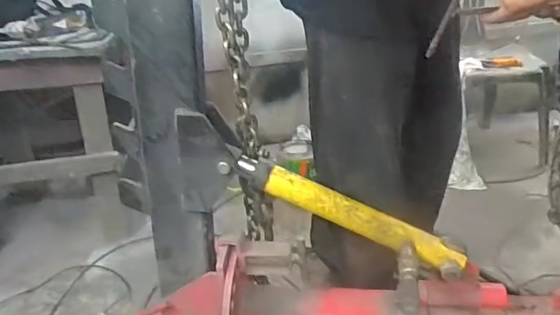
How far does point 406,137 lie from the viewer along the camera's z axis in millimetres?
885

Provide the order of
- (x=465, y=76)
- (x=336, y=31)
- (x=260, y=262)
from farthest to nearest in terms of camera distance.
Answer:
(x=465, y=76) > (x=260, y=262) > (x=336, y=31)

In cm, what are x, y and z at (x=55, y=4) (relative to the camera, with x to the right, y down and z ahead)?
(-68.0, -46.4, 146.6)

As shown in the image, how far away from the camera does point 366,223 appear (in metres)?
0.903

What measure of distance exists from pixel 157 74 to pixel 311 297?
662 millimetres

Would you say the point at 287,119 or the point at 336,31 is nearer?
the point at 336,31

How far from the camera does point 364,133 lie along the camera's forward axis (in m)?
0.849

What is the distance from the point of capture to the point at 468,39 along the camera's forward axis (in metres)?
2.014

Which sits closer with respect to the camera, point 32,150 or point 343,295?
point 343,295

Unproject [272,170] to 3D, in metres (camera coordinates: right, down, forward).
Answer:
(-0.014, 0.024, 0.896)

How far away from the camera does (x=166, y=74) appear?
819mm

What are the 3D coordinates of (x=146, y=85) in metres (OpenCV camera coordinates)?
(-0.228, -0.123, 0.830)

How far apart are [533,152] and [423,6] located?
4.904 feet

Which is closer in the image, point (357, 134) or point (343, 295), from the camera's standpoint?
point (357, 134)

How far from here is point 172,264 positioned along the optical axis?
3.286 feet

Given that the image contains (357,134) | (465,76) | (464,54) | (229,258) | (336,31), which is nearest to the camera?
(336,31)

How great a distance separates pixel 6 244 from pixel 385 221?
1330mm

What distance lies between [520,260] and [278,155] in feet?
2.553

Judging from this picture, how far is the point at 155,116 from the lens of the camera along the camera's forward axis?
84.5 cm

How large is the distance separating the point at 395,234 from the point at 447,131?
0.885ft

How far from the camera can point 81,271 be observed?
1.530 metres

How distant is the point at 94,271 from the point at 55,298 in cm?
12.8

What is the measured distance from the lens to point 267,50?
182.2 cm
